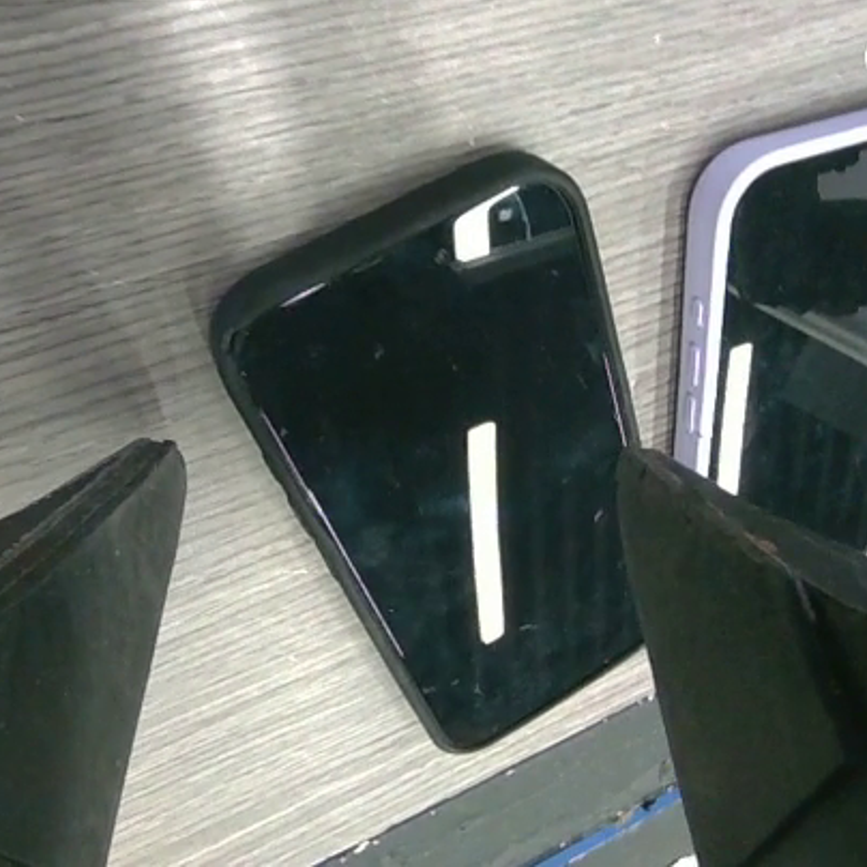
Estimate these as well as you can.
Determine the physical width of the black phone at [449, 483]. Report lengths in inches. 2.9 inches
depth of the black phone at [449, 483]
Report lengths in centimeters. 17.8 centimeters
